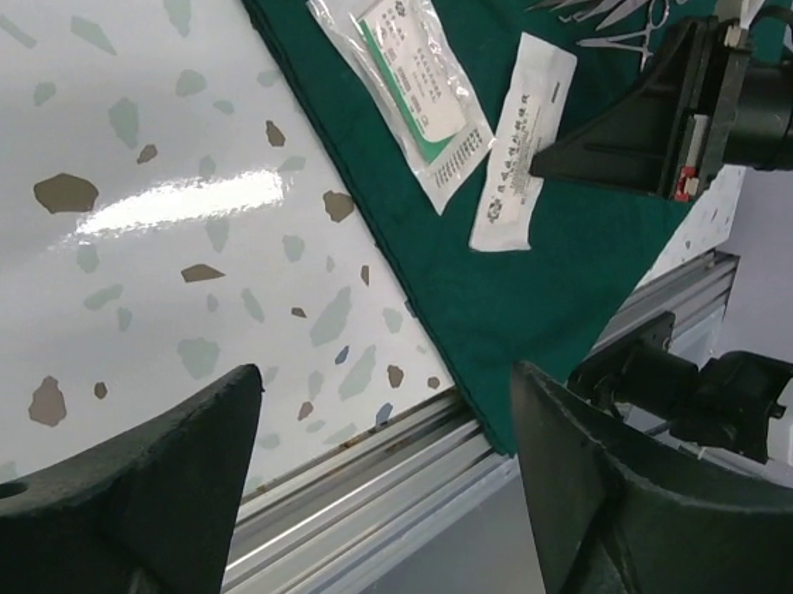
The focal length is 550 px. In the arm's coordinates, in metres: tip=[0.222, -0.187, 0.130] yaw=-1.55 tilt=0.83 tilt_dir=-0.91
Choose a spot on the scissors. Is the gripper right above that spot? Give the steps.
Scissors: at (659, 3)
Where the gripper would land: (203, 254)
Offset right in the image ≈ 0.362 m
Offset up in the image ≈ 0.119 m
Image right, in the arm's axes = (cos(yaw), sin(yaw)) = (cos(-1.55), sin(-1.55)) = (0.021, -1.000)
Image up, in the arm's axes = (-sin(yaw), cos(yaw)) = (1.000, 0.021)
Move = offset right · image right + offset up · image up = 0.362 · (0.021, -1.000) + 0.119 · (1.000, 0.021) = (0.127, -0.360) m
Goal = tip + move = (0.222, -0.187) + (0.127, -0.360) = (0.349, -0.547) m
Length of the move = √(0.127² + (-0.360)²) = 0.382 m
Lined up (within 0.02 m)? 0.382 ≥ 0.02, so no
